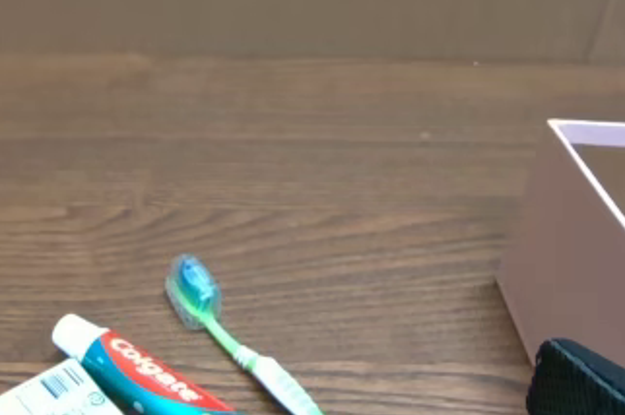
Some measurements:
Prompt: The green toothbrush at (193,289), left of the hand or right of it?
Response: Left.

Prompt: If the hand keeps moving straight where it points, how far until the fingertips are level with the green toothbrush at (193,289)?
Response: 183 millimetres.

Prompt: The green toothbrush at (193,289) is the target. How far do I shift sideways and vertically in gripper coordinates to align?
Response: Left: 16 millimetres; down: 138 millimetres.

